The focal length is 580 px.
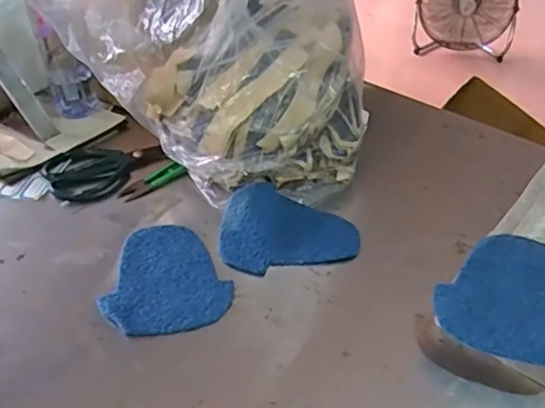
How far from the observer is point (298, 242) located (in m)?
0.641

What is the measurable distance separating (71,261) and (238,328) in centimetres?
21.6

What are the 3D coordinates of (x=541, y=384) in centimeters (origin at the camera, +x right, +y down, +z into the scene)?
(23.6, 15.8, 49.7)

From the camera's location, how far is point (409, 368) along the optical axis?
20.25 inches

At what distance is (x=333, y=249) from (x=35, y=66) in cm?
59.7

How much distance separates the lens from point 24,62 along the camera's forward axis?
0.924m

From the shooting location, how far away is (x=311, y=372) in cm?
50.4

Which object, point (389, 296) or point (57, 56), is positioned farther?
point (57, 56)

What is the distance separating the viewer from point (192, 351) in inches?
20.89

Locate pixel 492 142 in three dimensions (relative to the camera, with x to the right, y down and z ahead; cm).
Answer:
(31.5, -8.8, 82.8)

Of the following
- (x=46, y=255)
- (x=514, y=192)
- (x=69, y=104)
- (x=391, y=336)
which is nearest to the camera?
(x=391, y=336)

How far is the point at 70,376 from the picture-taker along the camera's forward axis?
513mm

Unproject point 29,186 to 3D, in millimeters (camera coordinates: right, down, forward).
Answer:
(-313, -22, 758)

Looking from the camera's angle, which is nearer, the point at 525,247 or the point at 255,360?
the point at 255,360

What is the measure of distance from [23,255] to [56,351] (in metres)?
0.161

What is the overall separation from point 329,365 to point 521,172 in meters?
0.415

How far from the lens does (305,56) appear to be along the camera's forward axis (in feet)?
2.332

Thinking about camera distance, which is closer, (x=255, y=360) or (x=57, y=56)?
(x=255, y=360)

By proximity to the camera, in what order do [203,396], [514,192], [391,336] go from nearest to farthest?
1. [203,396]
2. [391,336]
3. [514,192]

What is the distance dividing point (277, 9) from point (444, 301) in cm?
42.4

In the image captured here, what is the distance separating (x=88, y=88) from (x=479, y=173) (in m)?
0.591

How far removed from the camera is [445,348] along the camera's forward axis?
0.534 metres

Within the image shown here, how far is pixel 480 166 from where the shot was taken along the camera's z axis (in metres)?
0.777
